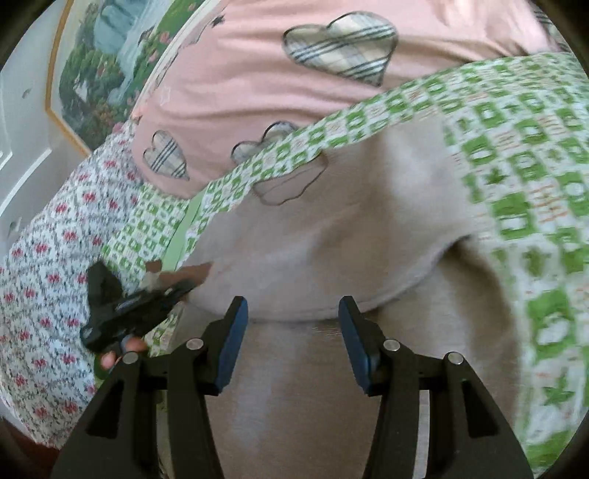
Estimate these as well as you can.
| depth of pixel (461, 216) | 6.0 inches |
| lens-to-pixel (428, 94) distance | 10.1 inches |
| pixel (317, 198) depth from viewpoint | 11.9 inches |
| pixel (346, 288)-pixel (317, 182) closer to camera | pixel (346, 288) |
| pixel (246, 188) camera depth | 18.7 inches |
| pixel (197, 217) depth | 23.5 inches |
